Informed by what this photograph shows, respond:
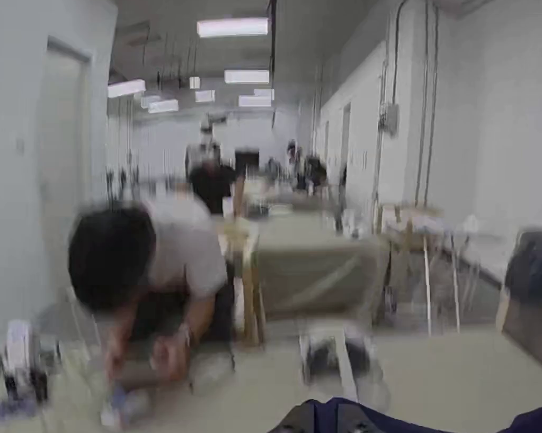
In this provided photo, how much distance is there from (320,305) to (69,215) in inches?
101.28

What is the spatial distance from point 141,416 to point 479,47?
161.89 inches

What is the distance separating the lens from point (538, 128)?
72.61 inches

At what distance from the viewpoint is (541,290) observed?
60.1cm

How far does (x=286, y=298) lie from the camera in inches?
74.75

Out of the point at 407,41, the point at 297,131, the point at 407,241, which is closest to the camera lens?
the point at 407,241

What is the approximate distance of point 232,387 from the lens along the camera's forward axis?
0.663 metres

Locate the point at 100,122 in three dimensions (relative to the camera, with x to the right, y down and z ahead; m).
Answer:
(-1.994, -1.175, 3.177)

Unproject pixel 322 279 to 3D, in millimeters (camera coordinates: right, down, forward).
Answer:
(333, 406, 1896)

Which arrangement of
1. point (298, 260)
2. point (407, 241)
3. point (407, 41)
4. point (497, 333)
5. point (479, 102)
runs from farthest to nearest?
point (407, 41) > point (479, 102) > point (407, 241) > point (298, 260) > point (497, 333)

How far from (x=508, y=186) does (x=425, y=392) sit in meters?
2.620

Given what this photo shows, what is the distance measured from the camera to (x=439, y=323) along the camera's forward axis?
71.24 inches

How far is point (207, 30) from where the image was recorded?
488.5 centimetres

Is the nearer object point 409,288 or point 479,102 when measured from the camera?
point 409,288

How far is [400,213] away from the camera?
2582 millimetres

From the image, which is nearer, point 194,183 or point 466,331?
point 466,331

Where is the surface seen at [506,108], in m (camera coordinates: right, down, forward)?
(2.186, -1.221, 2.268)

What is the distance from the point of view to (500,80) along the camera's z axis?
231.5cm

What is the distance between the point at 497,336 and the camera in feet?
2.598

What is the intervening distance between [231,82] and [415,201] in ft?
17.982

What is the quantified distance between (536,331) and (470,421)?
435mm

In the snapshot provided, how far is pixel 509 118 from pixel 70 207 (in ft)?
14.216

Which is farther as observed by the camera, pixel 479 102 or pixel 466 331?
pixel 479 102
